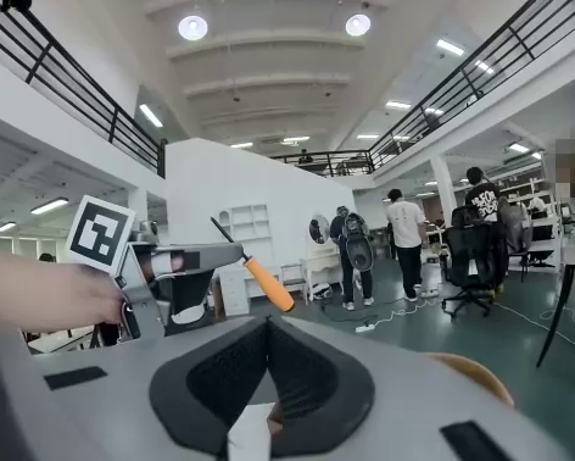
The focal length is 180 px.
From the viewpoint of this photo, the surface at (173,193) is 326.7 centimetres away.
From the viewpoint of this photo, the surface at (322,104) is 629.4 centimetres away.
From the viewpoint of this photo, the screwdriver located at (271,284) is 23.4 centimetres away.
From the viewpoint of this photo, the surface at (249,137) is 724.3 centimetres away.
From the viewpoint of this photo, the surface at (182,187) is 328.8 centimetres away.
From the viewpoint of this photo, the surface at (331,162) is 598.4 centimetres away.
